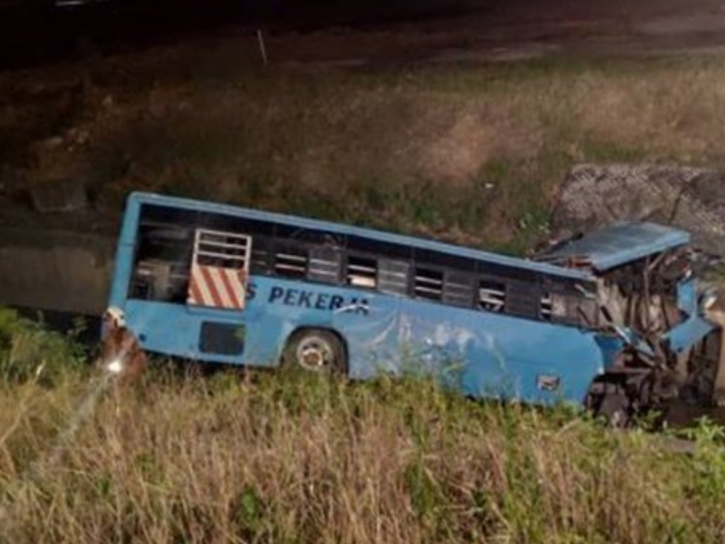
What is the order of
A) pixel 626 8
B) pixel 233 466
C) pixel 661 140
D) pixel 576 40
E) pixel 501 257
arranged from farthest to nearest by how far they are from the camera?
1. pixel 626 8
2. pixel 576 40
3. pixel 661 140
4. pixel 501 257
5. pixel 233 466

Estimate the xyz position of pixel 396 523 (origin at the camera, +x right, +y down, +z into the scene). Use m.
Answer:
(0.13, 0.93, 3.64)

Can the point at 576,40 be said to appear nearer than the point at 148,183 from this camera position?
No

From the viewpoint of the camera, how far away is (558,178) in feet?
55.6

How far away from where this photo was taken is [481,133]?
18.1 metres

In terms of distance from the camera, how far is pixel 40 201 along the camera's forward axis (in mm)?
18161

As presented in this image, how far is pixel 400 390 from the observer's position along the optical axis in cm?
588

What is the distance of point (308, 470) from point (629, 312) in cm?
873

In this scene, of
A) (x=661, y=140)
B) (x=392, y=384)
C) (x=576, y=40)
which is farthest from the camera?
(x=576, y=40)

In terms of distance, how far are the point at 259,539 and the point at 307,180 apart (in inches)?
586

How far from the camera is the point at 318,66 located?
21799 mm

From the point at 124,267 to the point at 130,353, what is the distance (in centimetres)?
102

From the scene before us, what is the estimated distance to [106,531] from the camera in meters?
3.84

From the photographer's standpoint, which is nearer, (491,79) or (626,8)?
(491,79)

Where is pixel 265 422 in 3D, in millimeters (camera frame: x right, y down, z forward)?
(-468, 730, 4805)

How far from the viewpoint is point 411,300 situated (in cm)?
1100

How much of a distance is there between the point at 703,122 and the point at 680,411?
6550mm

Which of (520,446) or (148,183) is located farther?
(148,183)

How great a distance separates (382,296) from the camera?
1099cm

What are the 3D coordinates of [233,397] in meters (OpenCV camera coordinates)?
(-0.72, 0.70, 5.58)

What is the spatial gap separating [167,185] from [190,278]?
8523mm

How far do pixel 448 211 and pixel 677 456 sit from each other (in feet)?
41.2

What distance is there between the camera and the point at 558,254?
12141 millimetres
